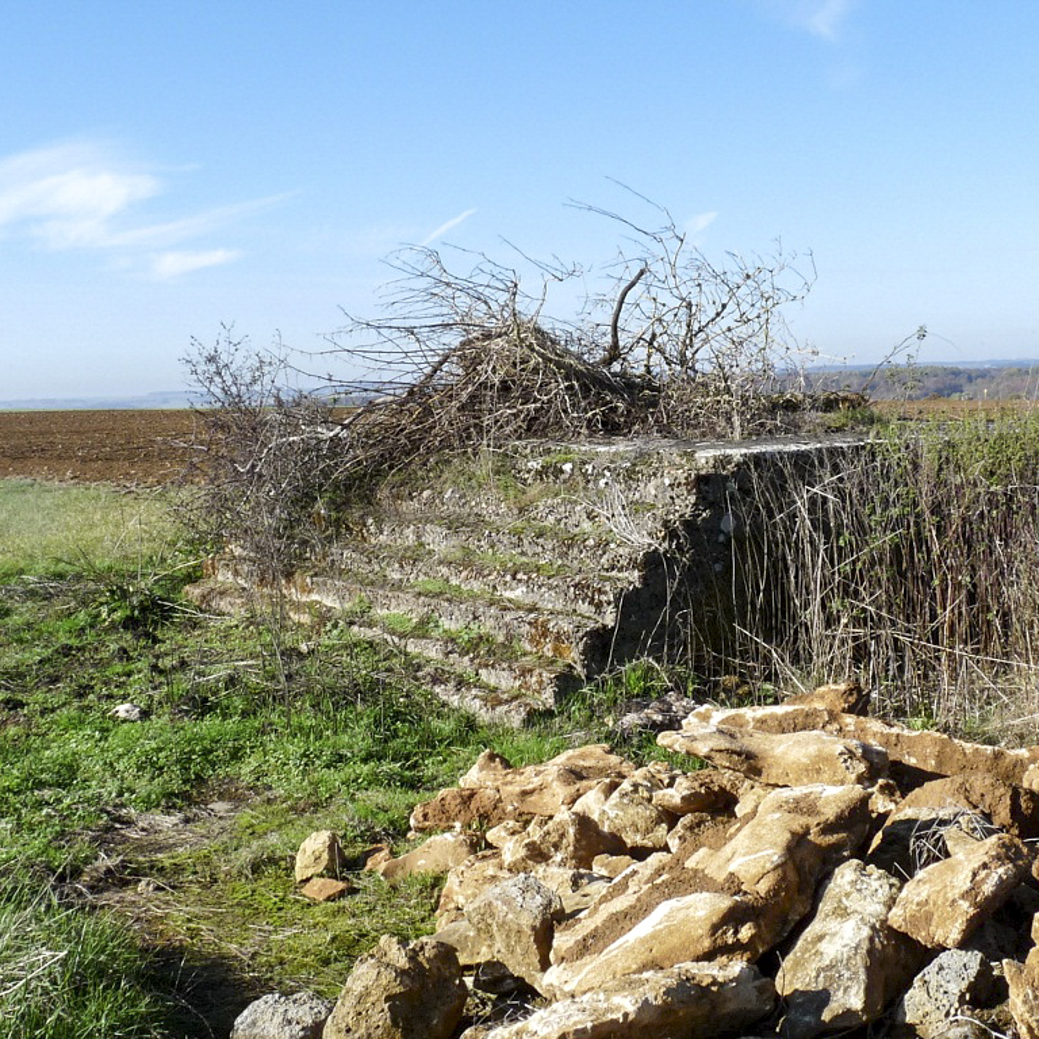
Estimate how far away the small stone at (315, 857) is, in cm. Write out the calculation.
Endpoints: (318, 830), (318, 877)
Physical size ≈ 19.0 cm
Size in the image = 877 − 830 = 47 px
Focal length ≈ 1100 px
Depth = focal length × physical size ÷ size in the image = 1100 × 19.0 ÷ 47 = 444.7 cm
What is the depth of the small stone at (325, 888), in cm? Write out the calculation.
Endpoints: (300, 889), (351, 889)
Physical size ≈ 20.1 cm
Size in the image = 351 − 300 = 51 px
Depth = focal length × physical size ÷ size in the image = 1100 × 20.1 ÷ 51 = 433.5 cm
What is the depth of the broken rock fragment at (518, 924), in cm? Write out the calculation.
Endpoints: (466, 906), (550, 964)
Physical size ≈ 31.5 cm
Size in the image = √((550 − 466)² + (964 − 906)²) = 102 px
Depth = focal length × physical size ÷ size in the image = 1100 × 31.5 ÷ 102 = 339.7 cm
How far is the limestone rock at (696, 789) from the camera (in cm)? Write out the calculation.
Endpoints: (652, 795), (751, 787)
Physical size ≈ 37.4 cm
Size in the image = √((751 − 652)² + (795 − 787)²) = 99 px
Depth = focal length × physical size ÷ size in the image = 1100 × 37.4 ÷ 99 = 415.6 cm
